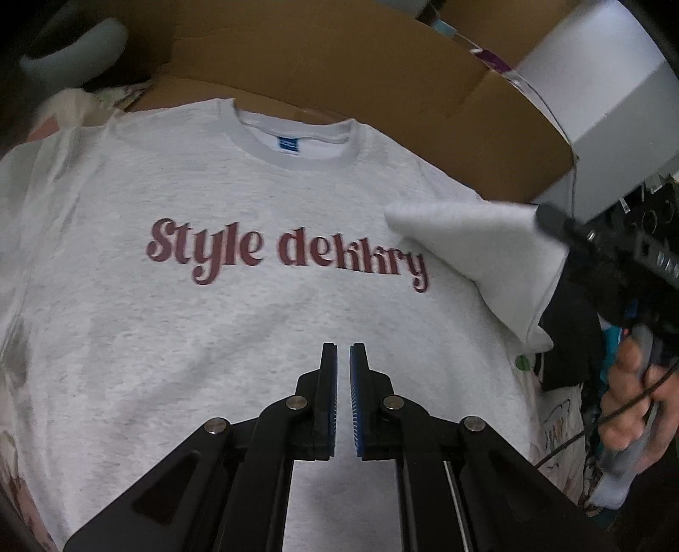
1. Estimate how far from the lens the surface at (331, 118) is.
35.4 cm.
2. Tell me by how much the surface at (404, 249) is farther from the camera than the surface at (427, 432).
24.2 cm.
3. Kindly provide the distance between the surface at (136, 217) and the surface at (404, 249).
30.0 cm.
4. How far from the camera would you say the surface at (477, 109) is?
28.4 cm.
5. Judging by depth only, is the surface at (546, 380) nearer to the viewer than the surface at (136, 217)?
No.
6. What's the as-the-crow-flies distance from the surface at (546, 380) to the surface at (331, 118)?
56.1 cm.
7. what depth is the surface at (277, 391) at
19.2 cm.
